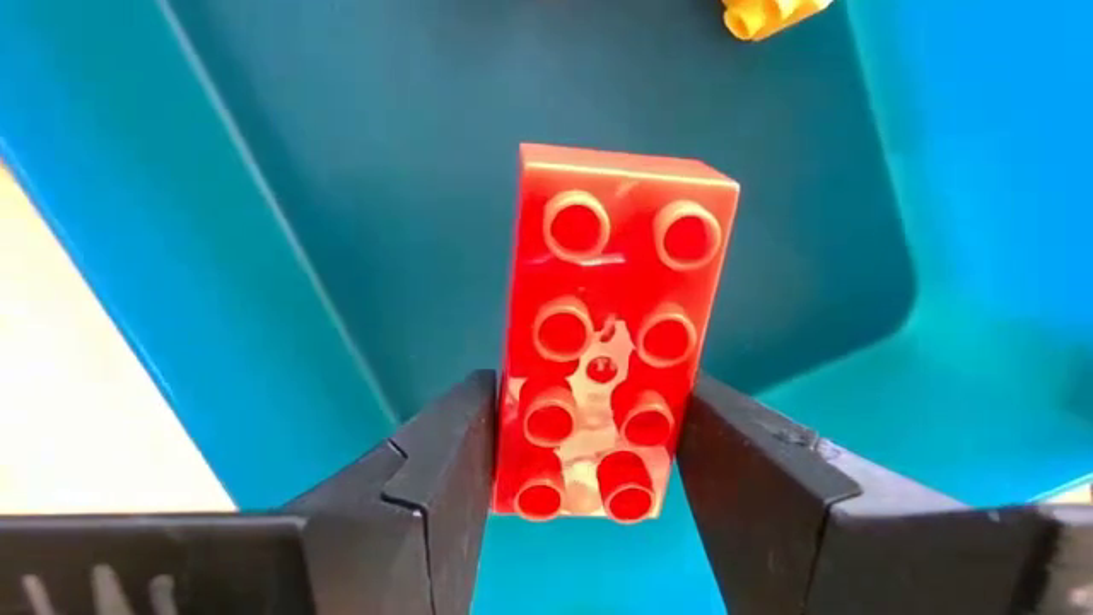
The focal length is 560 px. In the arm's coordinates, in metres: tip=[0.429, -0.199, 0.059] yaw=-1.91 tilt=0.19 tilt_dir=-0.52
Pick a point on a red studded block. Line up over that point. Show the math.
Red studded block: pixel (617, 325)
Where the gripper would land: (597, 401)
Gap right in the picture ≈ 0.000 m
Gap up in the picture ≈ 0.019 m
Picture right, in the arm's axes = (cos(yaw), sin(yaw)) = (cos(-1.91), sin(-1.91)) = (-0.333, -0.943)
Picture up, in the arm's axes = (-sin(yaw), cos(yaw)) = (0.943, -0.333)
Move = gap right × picture right + gap up × picture up = 0.000 × (-0.333, -0.943) + 0.019 × (0.943, -0.333) = (0.018, -0.006) m
Goal = tip + move = (0.429, -0.199) + (0.018, -0.006) = (0.447, -0.205) m
Distance to move = √(0.018² + (-0.006)²) = 0.019 m
Already lined up (within 0.02 m)? 0.019 < 0.02, so yes
